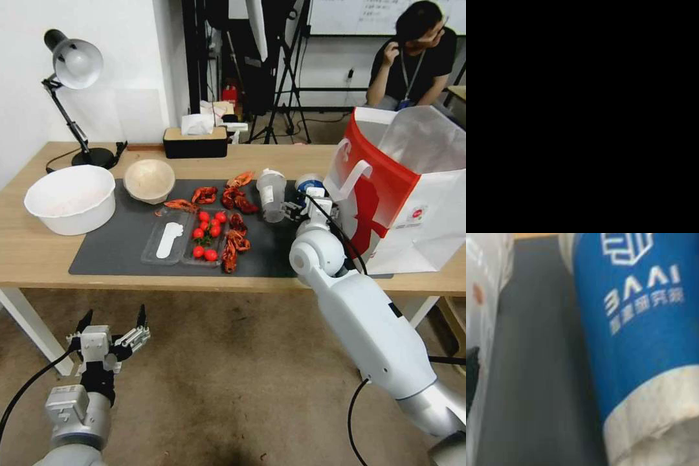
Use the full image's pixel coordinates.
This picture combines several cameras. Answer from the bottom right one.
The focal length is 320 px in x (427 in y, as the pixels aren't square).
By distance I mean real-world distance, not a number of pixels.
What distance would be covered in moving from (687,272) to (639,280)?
0.021 meters

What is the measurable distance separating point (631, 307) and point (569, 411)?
6.2cm

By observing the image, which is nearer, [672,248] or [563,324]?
[672,248]

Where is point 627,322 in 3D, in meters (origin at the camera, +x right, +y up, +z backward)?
(0.019, 0.009, -0.131)

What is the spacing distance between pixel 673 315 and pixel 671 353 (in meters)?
0.013

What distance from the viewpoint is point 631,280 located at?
13.5 cm

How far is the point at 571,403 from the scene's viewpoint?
0.576 feet

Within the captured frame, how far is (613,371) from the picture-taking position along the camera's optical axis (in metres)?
0.134

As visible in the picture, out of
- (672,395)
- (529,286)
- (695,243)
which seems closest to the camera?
(672,395)

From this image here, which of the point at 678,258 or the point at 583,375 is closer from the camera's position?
the point at 678,258

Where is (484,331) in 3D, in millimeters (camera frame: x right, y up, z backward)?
(-47, 7, -151)

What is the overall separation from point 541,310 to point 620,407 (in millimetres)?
110

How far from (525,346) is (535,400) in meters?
0.035

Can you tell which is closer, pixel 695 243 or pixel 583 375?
pixel 695 243

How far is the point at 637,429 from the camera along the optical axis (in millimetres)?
120

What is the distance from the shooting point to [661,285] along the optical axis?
0.130m

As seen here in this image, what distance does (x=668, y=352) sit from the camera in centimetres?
11.9

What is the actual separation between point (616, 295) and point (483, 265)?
6.8cm

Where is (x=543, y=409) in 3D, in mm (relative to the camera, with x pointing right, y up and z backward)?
(-21, -25, -173)

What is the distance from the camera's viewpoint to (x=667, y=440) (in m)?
0.133

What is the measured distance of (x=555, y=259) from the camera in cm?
25.7

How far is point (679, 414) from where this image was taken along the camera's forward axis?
0.109 meters

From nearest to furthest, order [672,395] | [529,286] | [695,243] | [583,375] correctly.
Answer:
1. [672,395]
2. [695,243]
3. [583,375]
4. [529,286]
